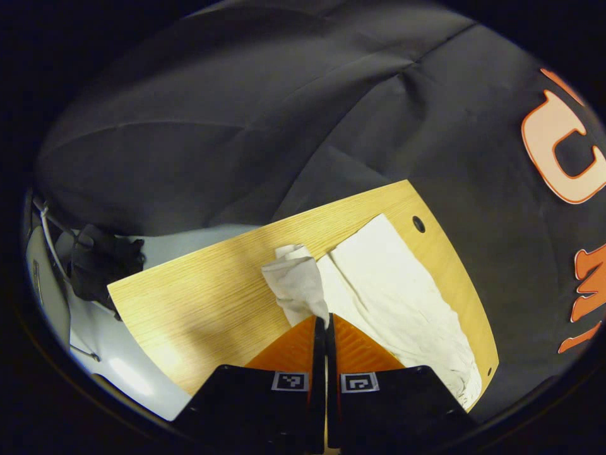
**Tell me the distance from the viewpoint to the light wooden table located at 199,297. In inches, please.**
7.7

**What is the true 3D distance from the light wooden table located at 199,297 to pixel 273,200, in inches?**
27.0

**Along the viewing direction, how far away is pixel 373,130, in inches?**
21.0

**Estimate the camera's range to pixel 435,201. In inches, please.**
22.5

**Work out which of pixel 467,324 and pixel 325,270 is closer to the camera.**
pixel 325,270

